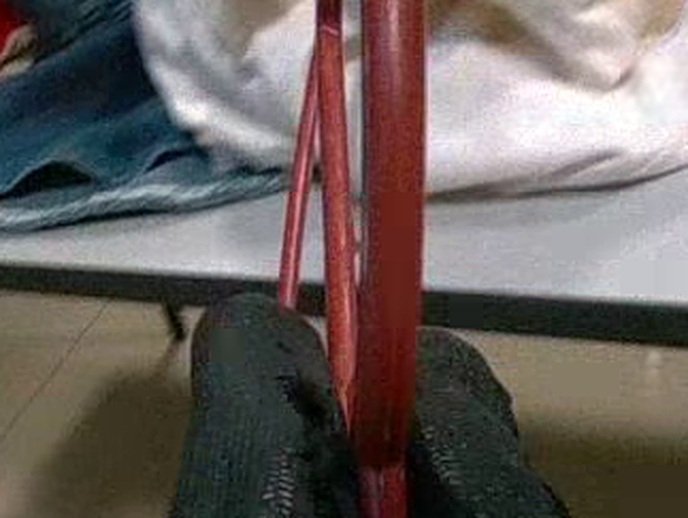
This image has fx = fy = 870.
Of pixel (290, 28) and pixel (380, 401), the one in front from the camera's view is pixel (380, 401).
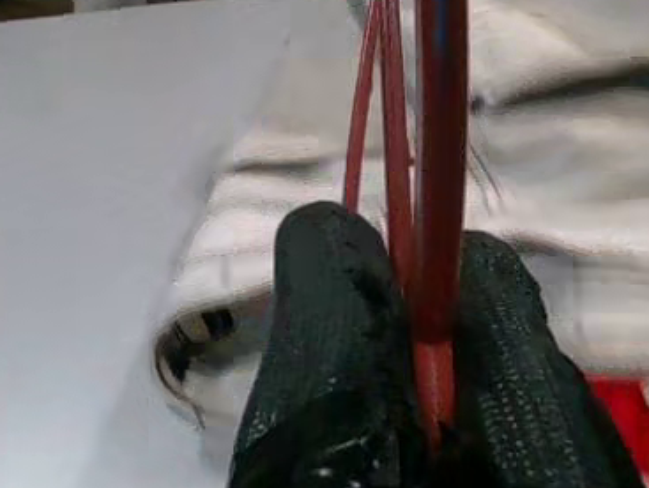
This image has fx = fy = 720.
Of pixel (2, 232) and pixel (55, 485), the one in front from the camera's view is pixel (55, 485).
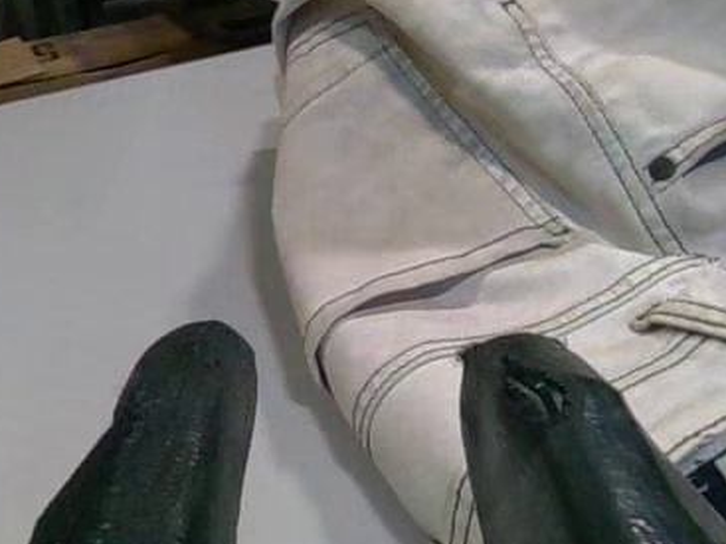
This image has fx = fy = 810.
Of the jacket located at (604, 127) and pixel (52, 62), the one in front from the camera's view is the jacket located at (604, 127).
